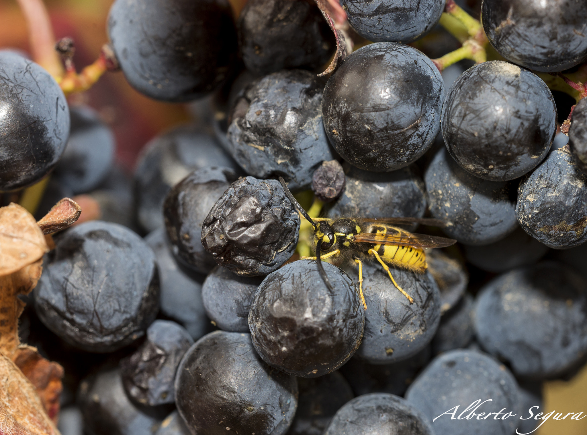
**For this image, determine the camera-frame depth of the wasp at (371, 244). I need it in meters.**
0.070 m

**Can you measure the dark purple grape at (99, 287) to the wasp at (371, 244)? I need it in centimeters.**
3.1 cm

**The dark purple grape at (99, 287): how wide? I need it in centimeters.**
1.4 cm

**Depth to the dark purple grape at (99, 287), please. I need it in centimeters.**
7.2 cm

